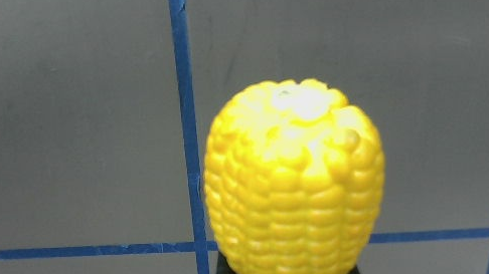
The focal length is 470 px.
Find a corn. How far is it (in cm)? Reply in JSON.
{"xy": [296, 157], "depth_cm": 10.8}
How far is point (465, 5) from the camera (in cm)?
29.8
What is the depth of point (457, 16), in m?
0.300
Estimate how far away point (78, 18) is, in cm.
29.8
